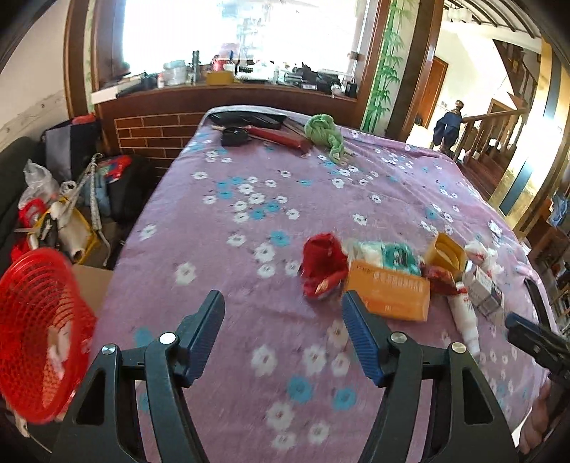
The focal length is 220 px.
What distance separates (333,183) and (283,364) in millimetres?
304

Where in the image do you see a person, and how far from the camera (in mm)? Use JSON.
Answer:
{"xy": [447, 128], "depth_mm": 1967}

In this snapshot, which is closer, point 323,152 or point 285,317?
point 285,317

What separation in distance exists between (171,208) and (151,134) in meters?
0.769

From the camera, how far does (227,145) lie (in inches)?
16.72

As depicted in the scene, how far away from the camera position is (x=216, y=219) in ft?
0.884

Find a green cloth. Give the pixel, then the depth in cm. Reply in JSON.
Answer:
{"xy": [324, 134], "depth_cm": 46.0}

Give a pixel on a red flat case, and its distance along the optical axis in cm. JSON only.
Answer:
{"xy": [277, 136], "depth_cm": 44.2}

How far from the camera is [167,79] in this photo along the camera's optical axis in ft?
2.065

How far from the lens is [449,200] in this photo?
424 millimetres

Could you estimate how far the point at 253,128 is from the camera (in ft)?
1.473

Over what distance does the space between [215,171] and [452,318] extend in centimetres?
42.4

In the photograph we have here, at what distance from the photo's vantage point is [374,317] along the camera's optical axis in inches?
3.45

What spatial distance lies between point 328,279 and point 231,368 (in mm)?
115

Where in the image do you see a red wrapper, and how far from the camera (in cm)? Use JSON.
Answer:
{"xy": [322, 263], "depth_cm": 20.4}

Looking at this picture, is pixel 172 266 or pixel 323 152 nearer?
pixel 172 266

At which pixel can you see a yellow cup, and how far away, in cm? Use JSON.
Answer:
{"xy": [447, 251], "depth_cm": 27.9}

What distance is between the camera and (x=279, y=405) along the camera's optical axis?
0.137 m

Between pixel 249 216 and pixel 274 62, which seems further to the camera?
pixel 274 62

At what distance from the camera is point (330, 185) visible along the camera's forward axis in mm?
366

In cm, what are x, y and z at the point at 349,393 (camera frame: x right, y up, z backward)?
(5.7, -13.6, -14.8)

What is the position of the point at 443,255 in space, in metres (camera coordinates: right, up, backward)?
(0.253, -0.029, -0.278)

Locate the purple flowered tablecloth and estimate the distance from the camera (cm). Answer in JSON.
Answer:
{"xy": [249, 199], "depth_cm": 30.7}
